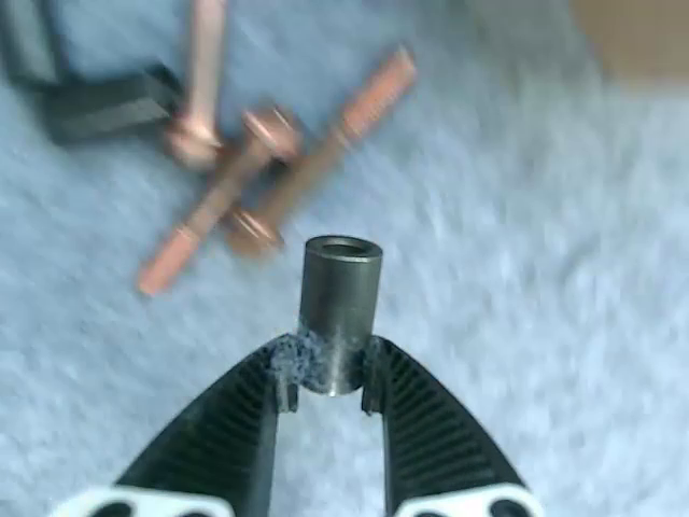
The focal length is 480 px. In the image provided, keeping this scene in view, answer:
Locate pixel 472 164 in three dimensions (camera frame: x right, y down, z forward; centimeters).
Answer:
(3.5, -2.9, 14.8)

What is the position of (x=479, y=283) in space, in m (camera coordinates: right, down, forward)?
(0.040, 0.008, 0.159)

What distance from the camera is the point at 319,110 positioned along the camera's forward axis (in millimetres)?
143

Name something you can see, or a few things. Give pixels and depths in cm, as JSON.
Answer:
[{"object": "dark sleeve", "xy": [340, 291], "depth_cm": 10.0}]

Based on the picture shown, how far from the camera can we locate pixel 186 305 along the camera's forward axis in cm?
16.2

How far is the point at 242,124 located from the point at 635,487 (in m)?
0.195

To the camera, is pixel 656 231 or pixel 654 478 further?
pixel 654 478

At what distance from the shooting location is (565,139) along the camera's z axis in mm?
145

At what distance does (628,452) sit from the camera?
0.596 ft

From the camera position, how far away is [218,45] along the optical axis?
0.429ft

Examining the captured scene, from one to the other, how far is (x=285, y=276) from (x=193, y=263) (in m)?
0.030

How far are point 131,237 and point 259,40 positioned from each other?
72 mm

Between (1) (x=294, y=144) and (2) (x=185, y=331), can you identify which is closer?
(1) (x=294, y=144)

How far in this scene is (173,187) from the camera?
150mm

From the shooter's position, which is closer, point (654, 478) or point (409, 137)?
point (409, 137)

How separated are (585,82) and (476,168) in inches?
1.51

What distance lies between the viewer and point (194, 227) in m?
0.147

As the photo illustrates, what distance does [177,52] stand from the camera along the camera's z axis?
0.453 ft
